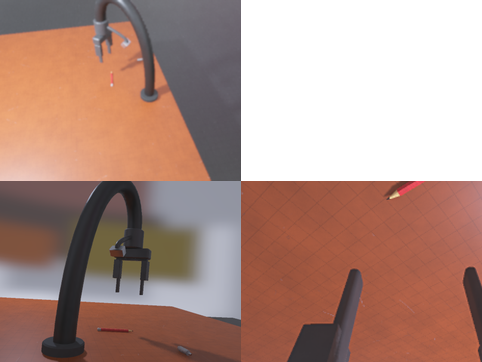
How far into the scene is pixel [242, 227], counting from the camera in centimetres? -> That's 30.6 cm.
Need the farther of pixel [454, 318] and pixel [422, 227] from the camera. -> Pixel [454, 318] is farther.
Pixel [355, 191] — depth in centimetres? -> Estimated at 23.8 cm.
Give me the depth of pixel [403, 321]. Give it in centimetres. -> Approximately 39.7 cm.
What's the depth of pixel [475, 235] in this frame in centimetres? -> 24.3 cm from the camera.
